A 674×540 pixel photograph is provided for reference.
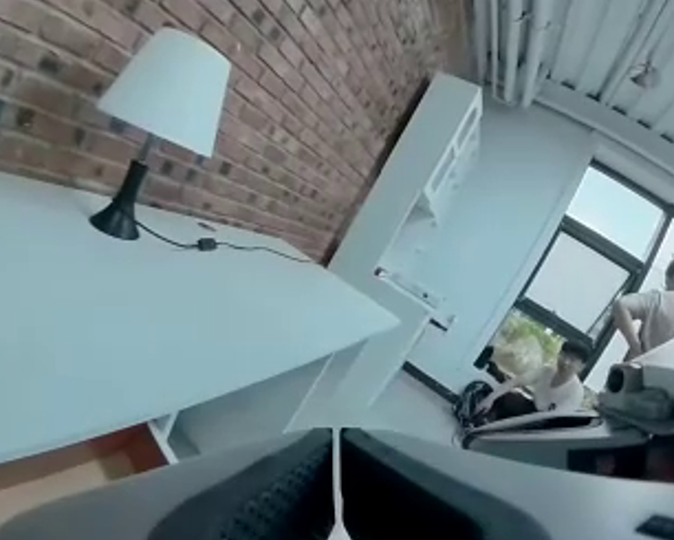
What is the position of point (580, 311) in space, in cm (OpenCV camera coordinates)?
(230.1, 39.7, 275.5)

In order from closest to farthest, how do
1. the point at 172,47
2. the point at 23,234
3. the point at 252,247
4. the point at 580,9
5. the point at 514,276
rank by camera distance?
1. the point at 23,234
2. the point at 172,47
3. the point at 252,247
4. the point at 580,9
5. the point at 514,276

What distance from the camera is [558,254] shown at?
281.9 cm

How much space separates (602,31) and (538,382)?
251.6cm

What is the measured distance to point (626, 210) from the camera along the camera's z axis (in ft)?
8.488

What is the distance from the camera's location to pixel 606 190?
2648mm

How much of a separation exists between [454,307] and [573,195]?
4.746ft

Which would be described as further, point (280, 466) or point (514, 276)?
point (514, 276)

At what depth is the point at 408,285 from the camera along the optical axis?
1.929 metres

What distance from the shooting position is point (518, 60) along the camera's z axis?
7.180 ft

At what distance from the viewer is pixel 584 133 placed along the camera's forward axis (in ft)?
8.120

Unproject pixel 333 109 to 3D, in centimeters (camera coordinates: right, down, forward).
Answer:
(-1.1, -64.0, 124.7)

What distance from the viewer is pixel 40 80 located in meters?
0.447

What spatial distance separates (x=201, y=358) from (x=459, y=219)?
2774 mm

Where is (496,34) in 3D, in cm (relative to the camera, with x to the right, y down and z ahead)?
(110.4, -161.8, 188.9)

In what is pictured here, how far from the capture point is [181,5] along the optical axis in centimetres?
58.3

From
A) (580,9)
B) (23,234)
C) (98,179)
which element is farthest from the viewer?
(580,9)

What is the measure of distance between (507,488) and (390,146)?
196.6 centimetres

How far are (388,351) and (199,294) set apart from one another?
1376mm

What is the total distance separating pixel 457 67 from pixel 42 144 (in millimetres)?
2374

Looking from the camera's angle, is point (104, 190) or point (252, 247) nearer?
point (104, 190)

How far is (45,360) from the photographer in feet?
0.764

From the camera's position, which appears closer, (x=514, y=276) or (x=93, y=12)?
(x=93, y=12)
